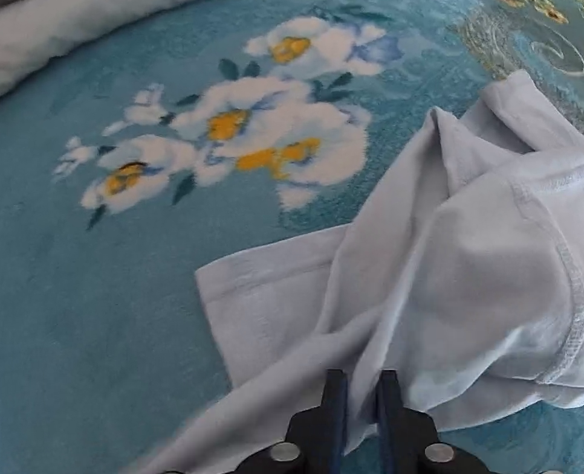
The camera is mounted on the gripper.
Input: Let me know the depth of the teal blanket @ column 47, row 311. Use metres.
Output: about 0.168 meters
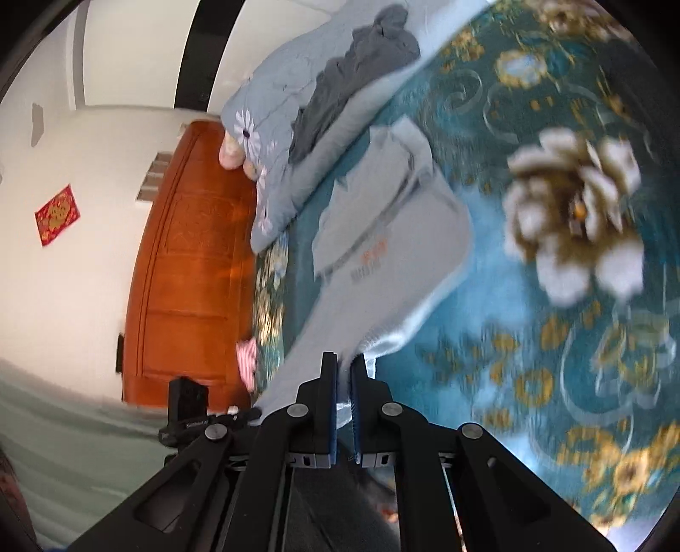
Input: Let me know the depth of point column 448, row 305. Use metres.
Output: about 0.250 meters
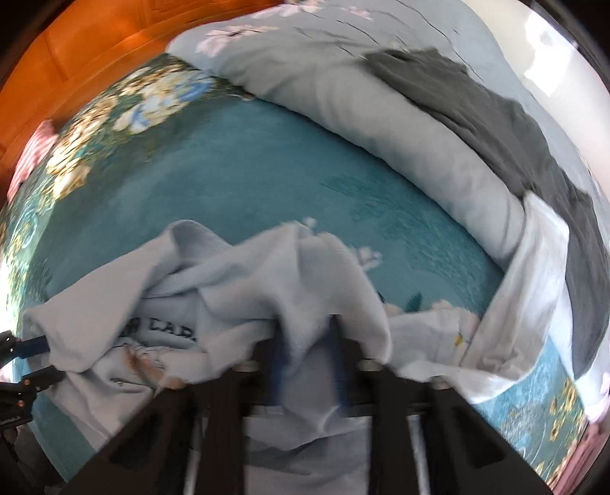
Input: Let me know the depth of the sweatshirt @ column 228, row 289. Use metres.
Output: about 0.119 meters
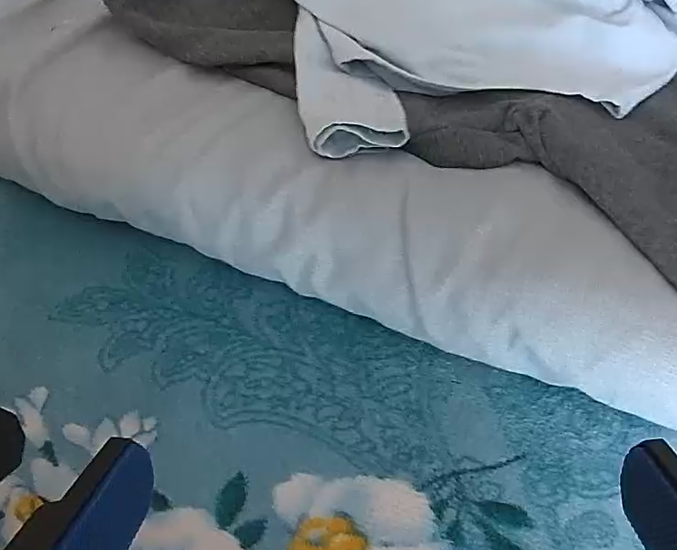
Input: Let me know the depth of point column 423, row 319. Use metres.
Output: about 0.219 meters
